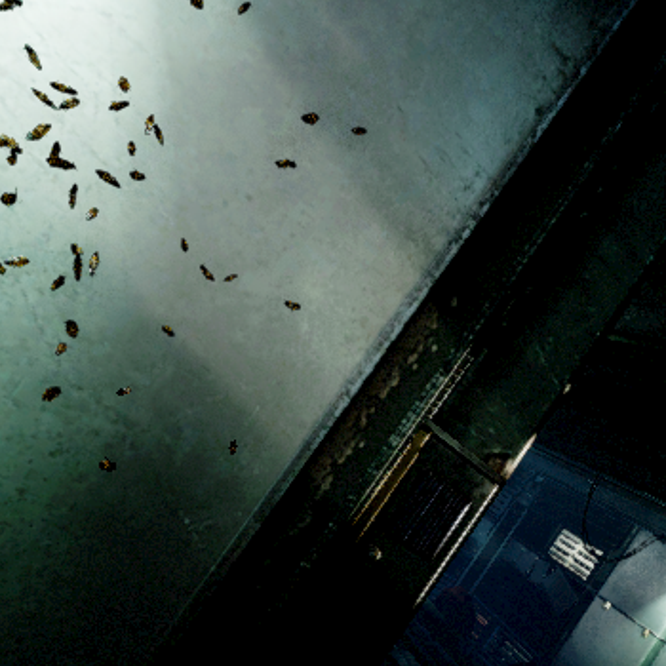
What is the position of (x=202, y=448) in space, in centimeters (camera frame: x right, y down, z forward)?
(-25, 23, 119)

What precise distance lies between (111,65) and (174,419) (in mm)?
598

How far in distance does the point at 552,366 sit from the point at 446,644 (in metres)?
12.2

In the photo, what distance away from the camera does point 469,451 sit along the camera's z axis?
140 cm

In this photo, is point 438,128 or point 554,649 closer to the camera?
point 438,128

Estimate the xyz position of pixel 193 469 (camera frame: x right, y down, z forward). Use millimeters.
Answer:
(-266, 268, 1186)

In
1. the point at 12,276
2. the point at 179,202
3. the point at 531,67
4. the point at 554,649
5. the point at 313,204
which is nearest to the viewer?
the point at 12,276

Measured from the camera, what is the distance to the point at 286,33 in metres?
1.15

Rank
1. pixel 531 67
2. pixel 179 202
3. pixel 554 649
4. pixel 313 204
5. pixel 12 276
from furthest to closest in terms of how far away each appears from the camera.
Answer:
pixel 554 649 → pixel 531 67 → pixel 313 204 → pixel 179 202 → pixel 12 276

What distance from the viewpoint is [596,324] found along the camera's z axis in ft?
4.87

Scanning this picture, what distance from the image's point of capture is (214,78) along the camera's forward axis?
3.67 feet

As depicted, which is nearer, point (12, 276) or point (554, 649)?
point (12, 276)

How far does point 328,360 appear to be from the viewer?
1.25m

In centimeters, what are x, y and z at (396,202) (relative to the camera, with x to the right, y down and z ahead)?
(13, -26, 126)

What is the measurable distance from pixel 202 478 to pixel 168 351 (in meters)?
0.26

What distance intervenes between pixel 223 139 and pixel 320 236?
0.24 metres

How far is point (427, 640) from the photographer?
11160mm

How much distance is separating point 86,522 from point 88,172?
0.61 m

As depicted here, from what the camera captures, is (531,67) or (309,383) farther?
(531,67)

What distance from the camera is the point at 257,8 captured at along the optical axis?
113cm

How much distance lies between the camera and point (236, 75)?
1131 millimetres

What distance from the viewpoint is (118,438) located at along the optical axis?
113cm

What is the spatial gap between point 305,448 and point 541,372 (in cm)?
61
